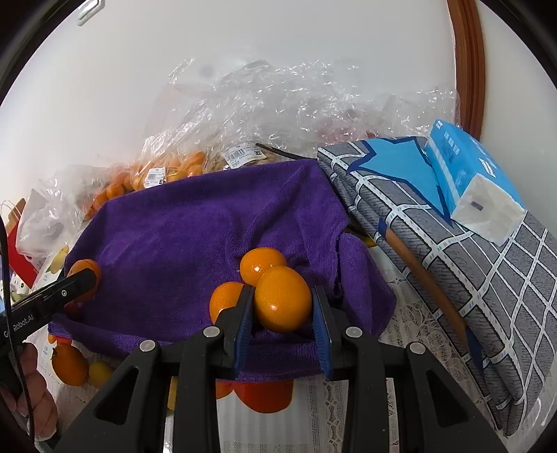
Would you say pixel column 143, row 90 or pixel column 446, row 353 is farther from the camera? pixel column 143, row 90
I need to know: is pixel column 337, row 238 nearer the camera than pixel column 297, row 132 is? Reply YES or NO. YES
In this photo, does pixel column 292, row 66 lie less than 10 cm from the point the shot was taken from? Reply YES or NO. NO
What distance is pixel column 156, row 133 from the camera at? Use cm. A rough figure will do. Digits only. 33
